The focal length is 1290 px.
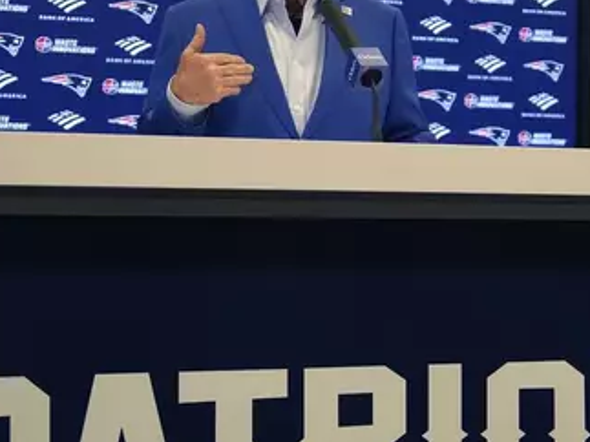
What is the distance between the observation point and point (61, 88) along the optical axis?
373 centimetres

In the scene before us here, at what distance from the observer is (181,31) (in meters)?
1.87

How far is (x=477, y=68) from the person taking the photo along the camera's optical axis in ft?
13.5

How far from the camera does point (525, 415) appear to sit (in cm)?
133

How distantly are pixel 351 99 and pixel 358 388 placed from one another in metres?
0.61

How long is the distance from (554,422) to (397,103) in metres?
0.63

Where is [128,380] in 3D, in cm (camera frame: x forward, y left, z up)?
(121, 16, -15)

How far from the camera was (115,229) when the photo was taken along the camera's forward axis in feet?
4.01

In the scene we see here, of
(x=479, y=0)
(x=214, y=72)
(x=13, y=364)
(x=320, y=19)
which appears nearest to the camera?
(x=13, y=364)

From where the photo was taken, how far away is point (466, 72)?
4107 millimetres

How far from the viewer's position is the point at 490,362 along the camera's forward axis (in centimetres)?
132

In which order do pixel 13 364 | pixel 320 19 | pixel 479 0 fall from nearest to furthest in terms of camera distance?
pixel 13 364, pixel 320 19, pixel 479 0

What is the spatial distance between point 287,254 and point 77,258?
0.67 feet

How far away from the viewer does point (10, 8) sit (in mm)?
3678

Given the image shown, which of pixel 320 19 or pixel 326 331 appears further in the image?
pixel 320 19

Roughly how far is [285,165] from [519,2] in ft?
10.2

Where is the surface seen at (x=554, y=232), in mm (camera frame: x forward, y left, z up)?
(1360, -275, -13)

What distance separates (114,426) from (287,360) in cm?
18

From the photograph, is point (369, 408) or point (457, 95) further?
point (457, 95)

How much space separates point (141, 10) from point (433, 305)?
265 centimetres

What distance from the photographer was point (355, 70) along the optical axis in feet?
5.28

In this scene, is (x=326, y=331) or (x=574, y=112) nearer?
(x=326, y=331)

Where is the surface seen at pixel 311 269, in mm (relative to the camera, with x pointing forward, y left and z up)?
(1274, -16, -48)
